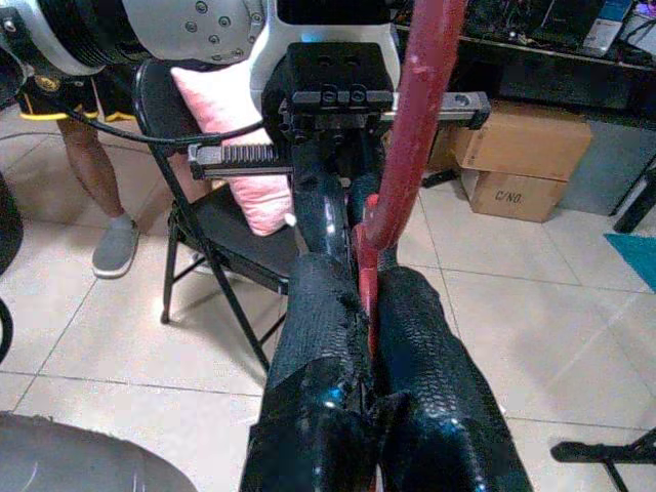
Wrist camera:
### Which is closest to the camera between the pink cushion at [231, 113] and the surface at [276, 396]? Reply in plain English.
Between the surface at [276, 396] and the pink cushion at [231, 113], the nearer to the camera turns out to be the surface at [276, 396].

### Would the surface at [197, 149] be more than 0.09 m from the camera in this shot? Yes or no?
Yes

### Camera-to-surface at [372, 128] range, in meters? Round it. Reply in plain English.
The distance between the camera and the surface at [372, 128] comes out to 0.16 m.

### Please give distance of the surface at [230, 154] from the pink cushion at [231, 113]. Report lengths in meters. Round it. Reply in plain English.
In the real scene, the surface at [230, 154] and the pink cushion at [231, 113] are separated by 0.70 m, point to point.

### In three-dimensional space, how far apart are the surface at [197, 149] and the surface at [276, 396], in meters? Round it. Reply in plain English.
The Euclidean distance from the surface at [197, 149] to the surface at [276, 396] measures 0.16 m.

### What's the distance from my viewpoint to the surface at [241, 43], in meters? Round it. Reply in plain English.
In camera coordinates, the surface at [241, 43] has a depth of 0.22 m.

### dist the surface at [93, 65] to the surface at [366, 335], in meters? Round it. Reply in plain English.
A straight line from the surface at [93, 65] to the surface at [366, 335] would be 0.26 m long.

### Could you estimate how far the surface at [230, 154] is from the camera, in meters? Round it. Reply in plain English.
Measured from the camera, the surface at [230, 154] is 0.19 m away.

